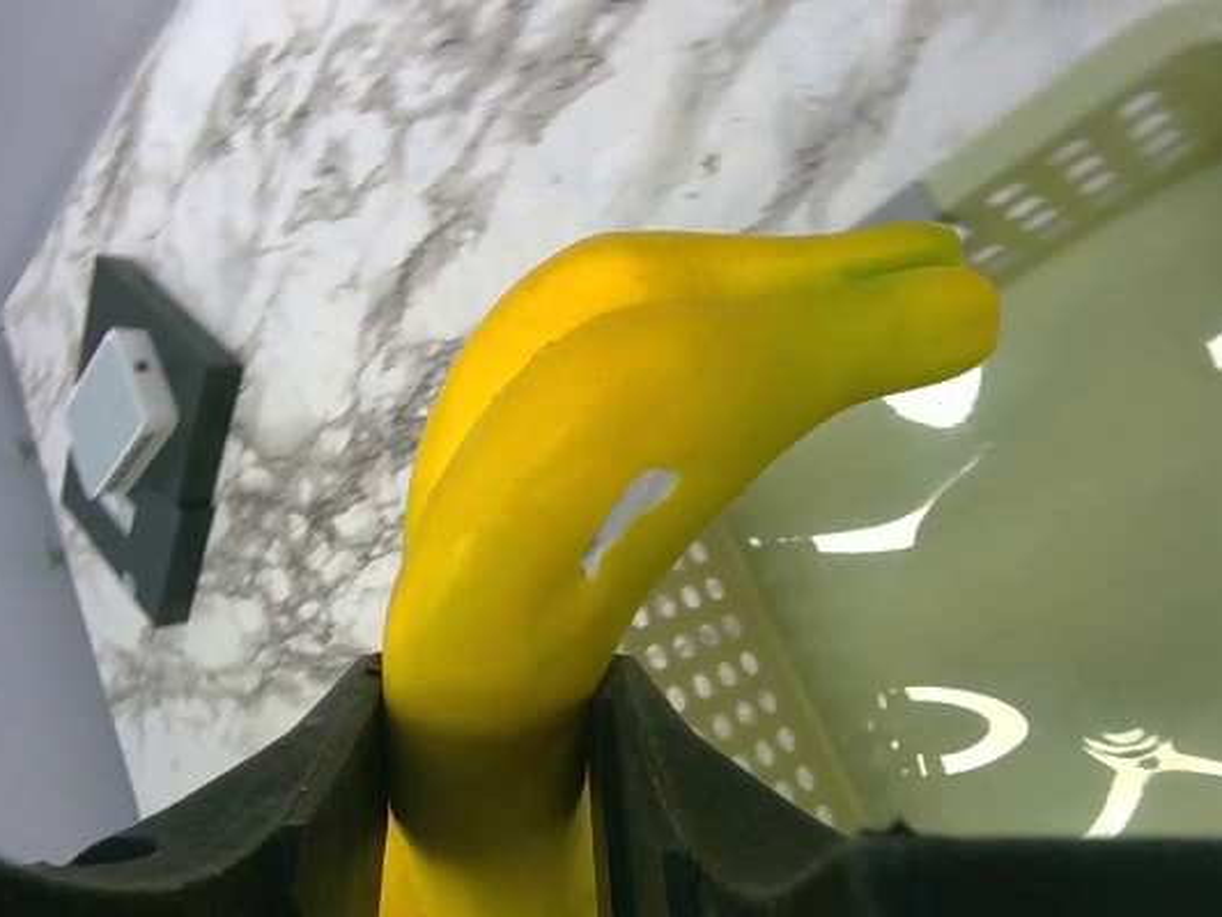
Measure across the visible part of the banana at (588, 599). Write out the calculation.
True span: about 11.5 cm
Opposite edges: (420, 904), (787, 240)
Apparent span = sqrt((787 - 420)^2 + (904 - 240)^2) = 759 px
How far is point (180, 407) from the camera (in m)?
0.560
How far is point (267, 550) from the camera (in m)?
0.562
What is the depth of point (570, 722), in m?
0.125
